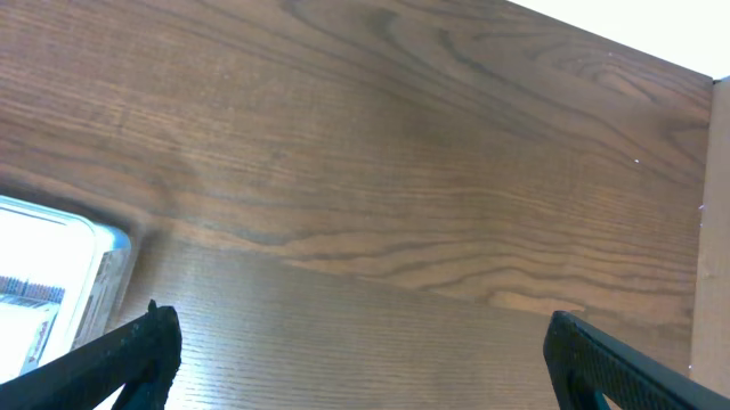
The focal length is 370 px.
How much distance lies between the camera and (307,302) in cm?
35.6

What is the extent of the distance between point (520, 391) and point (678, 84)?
17.36 inches

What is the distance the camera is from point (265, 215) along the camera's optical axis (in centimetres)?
35.5

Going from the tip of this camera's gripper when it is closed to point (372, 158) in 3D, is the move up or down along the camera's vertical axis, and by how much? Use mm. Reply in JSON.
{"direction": "up", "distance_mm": 81}

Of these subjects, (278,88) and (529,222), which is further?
(529,222)

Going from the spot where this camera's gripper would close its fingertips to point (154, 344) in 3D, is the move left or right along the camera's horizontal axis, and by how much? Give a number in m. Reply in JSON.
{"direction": "left", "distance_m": 0.047}

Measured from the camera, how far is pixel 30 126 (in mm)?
320

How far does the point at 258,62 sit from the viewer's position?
1.201 ft

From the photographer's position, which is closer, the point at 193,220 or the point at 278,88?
the point at 193,220

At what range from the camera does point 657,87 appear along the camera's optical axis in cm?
47.2

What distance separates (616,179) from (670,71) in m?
0.17

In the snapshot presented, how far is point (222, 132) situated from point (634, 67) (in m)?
0.51

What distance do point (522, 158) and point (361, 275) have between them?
0.23 meters

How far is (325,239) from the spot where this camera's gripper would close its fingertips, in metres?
0.27

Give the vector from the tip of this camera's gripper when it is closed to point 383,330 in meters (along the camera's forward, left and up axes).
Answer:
(0.274, -0.022, -0.092)

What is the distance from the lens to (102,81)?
0.34 m

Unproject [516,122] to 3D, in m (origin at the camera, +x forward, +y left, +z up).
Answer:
(0.423, -0.177, 0.093)

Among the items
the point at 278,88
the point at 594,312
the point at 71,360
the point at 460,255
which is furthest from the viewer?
the point at 594,312

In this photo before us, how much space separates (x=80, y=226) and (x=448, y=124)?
353 millimetres

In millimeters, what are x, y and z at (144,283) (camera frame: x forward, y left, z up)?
(328, 194, -71)

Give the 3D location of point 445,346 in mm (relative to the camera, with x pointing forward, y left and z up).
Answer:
(381, -86, -148)

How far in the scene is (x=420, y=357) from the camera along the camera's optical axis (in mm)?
375

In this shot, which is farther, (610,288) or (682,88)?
(682,88)

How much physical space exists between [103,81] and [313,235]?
238 mm

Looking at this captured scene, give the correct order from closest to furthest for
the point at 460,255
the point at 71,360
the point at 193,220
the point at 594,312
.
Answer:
1. the point at 71,360
2. the point at 193,220
3. the point at 460,255
4. the point at 594,312

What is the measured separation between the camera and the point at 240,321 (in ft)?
1.12

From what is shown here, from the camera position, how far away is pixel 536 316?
406mm
